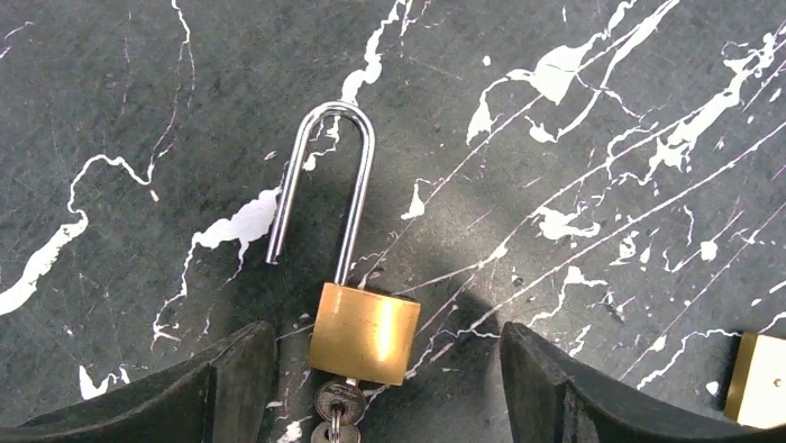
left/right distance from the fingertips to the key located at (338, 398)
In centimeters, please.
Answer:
Roughly 1.4 centimeters to the left for the key located at (338, 398).
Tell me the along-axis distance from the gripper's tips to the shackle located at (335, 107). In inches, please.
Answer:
Approx. 2.0 inches.
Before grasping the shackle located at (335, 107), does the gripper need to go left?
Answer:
yes
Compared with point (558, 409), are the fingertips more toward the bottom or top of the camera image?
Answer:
The fingertips are nearer the top of the camera image than point (558, 409).
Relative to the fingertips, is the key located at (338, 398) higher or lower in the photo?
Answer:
The key located at (338, 398) is lower in the photo.
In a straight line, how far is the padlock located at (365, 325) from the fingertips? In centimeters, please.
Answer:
It's 0.9 centimeters.
